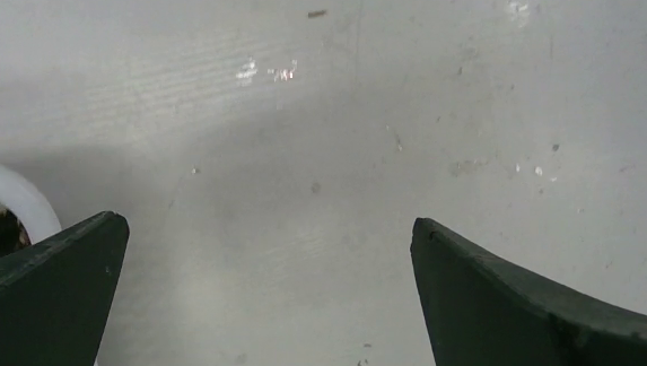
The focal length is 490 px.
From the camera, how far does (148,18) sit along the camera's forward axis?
0.947 feet

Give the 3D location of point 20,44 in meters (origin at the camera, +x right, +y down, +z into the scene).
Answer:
(-0.183, -0.084, 0.278)

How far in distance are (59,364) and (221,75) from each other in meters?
0.23

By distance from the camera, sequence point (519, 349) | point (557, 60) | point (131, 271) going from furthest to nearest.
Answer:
point (557, 60) → point (131, 271) → point (519, 349)

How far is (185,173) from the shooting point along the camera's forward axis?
30.7 centimetres

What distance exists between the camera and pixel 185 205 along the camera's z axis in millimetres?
310

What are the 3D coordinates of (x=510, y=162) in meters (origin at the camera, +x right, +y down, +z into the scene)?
(0.127, -0.015, 0.344)

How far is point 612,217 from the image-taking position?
363mm

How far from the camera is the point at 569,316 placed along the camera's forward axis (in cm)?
7.7

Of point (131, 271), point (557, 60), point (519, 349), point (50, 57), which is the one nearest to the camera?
point (519, 349)

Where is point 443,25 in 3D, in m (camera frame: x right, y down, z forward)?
(0.077, -0.103, 0.321)

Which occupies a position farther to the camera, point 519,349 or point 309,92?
point 309,92

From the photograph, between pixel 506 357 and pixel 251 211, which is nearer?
pixel 506 357

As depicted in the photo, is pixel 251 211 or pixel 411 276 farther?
pixel 411 276

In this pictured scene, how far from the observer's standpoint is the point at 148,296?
12.38 inches

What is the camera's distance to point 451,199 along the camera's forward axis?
340mm

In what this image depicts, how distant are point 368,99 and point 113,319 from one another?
221 mm

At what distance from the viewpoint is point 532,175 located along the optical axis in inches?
13.69

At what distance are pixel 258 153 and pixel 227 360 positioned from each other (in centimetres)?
14.3

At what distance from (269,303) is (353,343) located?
0.07 m

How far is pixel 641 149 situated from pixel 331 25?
0.24 meters

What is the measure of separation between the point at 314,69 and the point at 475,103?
0.11 meters

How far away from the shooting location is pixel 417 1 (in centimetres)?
31.6
